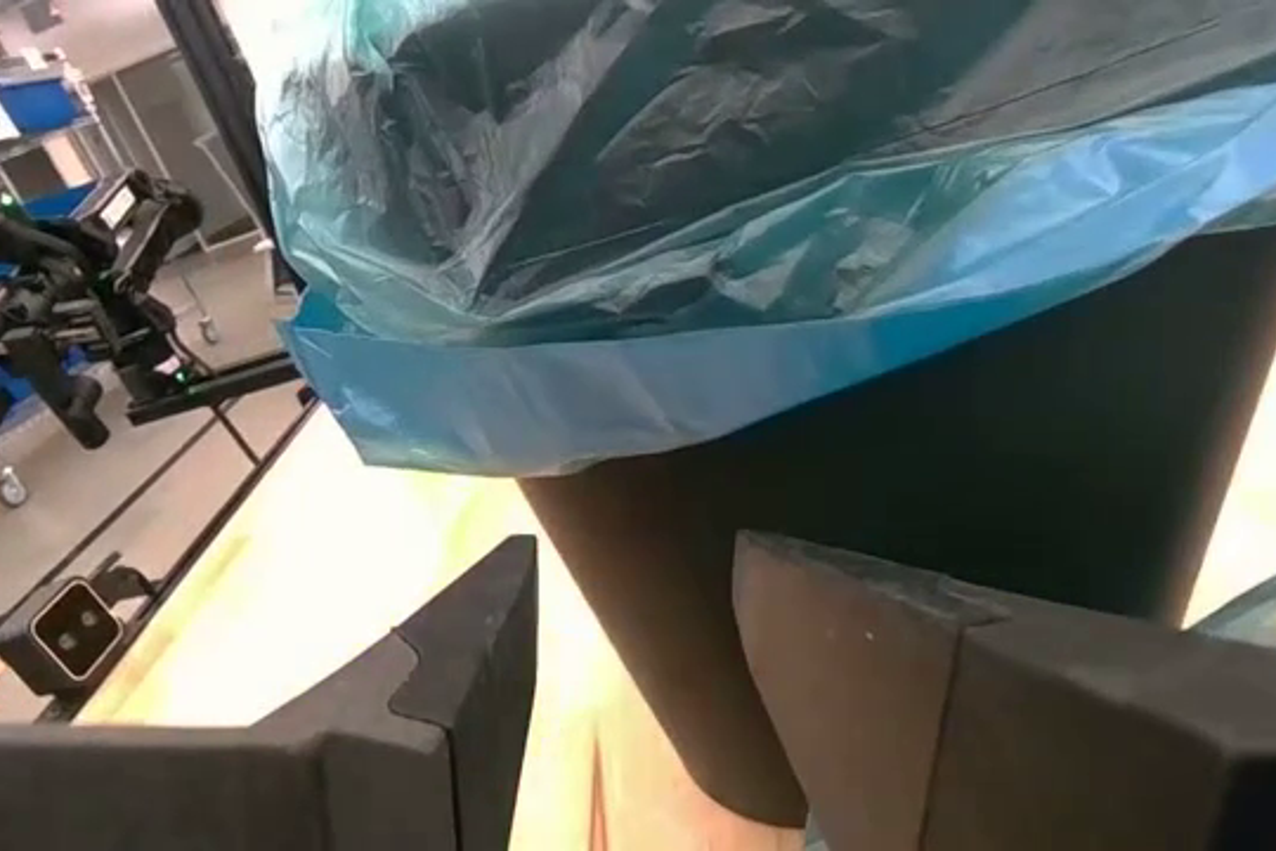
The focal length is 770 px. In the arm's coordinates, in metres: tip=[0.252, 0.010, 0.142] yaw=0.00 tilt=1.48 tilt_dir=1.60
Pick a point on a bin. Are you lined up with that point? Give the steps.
Bin: at (1014, 469)
Spot straight below the gripper: below the picture
Offset right in the picture ≈ 0.066 m
Offset up in the picture ≈ 0.029 m
Picture right, in the arm's axes = (cos(yaw), sin(yaw)) = (cos(0.00), sin(0.00)) = (1.000, 0.000)
Picture up, in the arm's axes = (-sin(yaw), cos(yaw)) = (0.000, 1.000)
Move = offset right * picture right + offset up * picture up = 0.066 * (1.000, 0.000) + 0.029 * (0.000, 1.000) = (0.066, 0.029) m
Target = tip + move = (0.252, 0.010) + (0.066, 0.029) = (0.318, 0.039) m
Distance to move = sqrt(0.066^2 + 0.029^2) = 0.072 m
Lined up (within 0.02 m)? 0.072 >= 0.02, so no
